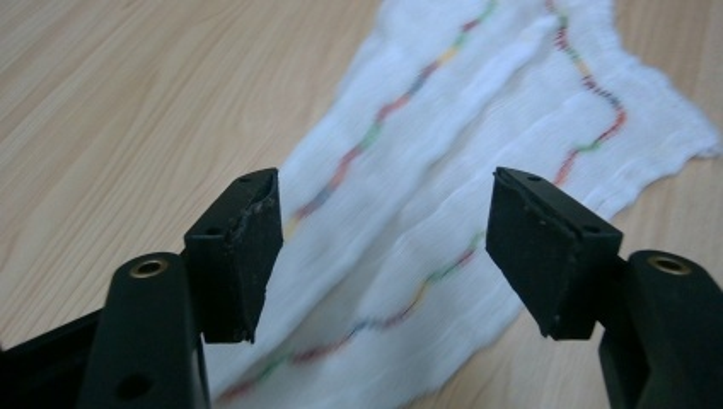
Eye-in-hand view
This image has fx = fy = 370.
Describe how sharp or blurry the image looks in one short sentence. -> The image is soft and somewhat blurry overall.
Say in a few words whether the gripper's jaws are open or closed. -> Open, with a wide gap
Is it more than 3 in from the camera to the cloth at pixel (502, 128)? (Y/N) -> Y
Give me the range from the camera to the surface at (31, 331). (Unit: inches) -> Approximately 6.4 in.
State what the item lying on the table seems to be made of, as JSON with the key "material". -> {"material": "woven fabric"}
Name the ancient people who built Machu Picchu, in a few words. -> The Inca
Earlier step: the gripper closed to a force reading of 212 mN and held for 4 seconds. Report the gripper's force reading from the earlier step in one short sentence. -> The force reading was 212 mN.
